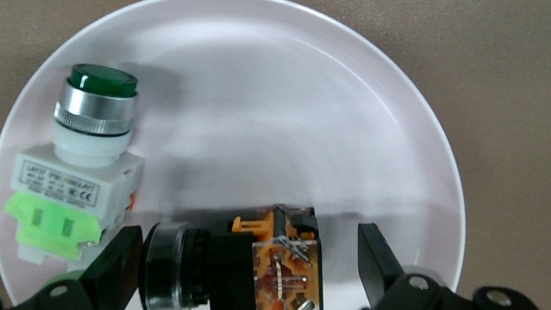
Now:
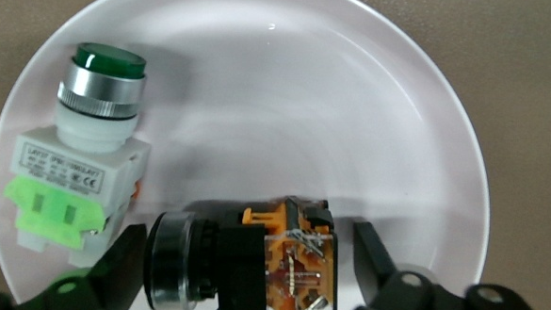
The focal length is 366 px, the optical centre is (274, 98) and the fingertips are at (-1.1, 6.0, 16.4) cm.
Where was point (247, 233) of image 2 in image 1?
[236, 241]
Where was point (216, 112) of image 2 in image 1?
[205, 126]
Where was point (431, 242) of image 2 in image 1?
[414, 245]
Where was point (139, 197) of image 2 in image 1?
[134, 208]
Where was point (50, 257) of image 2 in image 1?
[49, 269]
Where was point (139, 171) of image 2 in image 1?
[134, 184]
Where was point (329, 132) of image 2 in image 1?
[313, 142]
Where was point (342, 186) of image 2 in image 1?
[327, 192]
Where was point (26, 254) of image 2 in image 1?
[27, 267]
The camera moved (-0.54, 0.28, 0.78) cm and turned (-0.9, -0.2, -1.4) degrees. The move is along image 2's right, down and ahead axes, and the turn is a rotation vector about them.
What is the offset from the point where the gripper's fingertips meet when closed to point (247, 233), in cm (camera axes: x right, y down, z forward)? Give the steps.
In image 1: (236, 241)
Lens distortion: small
Without the rotation = (236, 241) rotated by (0.9, 0.2, 1.4) degrees = (234, 233)
Parallax in x = 234 − 247 = -13 px
Pixels from centre = 234 − 274 = -40 px
Depth = (focal length × move right − pixels from centre × move ahead) / parallax = (366 × (-0.54) − (-40) × 0.78) / (-13) = (-197.64 − (-31.2)) / (-13) = -166.44 / (-13) = 12.8 cm
Right of the camera = (x − centre x) × depth / focal length = (247 − 274) × 12.8 / 366 = -0.9 cm
Down from the camera = (y − centre y) × depth / focal length = (233 − 98) × 12.8 / 366 = 4.7 cm
From the fingertips = (right, down, depth) − fingertips = (-0.9, 4.7, 12.8) − (-1.1, 6.0, 16.4) = (0.2, -1.3, -3.6) cm
Is that point where the fingertips would close? maybe
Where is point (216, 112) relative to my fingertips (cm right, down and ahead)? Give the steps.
In image 1: (205, 126)
Lens distortion: small
Without the rotation = (205, 126) rotated by (0.9, 0.2, 1.4) degrees = (206, 119)
Parallax in x = 206 − 216 = -10 px
Pixels from centre = 206 − 274 = -68 px
Depth = (focal length × move right − pixels from centre × move ahead) / parallax = (366 × (-0.54) − (-68) × 0.78) / (-10) = (-197.64 − (-53.04)) / (-10) = -144.6 / (-10) = 14.5 cm
Right of the camera = (x − centre x) × depth / focal length = (216 − 274) × 14.5 / 366 = -2.3 cm
Down from the camera = (y − centre y) × depth / focal length = (112 − 98) × 14.5 / 366 = 0.6 cm
From the fingertips = (right, down, depth) − fingertips = (-2.3, 0.6, 14.5) − (-1.1, 6.0, 16.4) = (-1.2, -5.4, -1.9) cm
Is that point where the fingertips would close? no
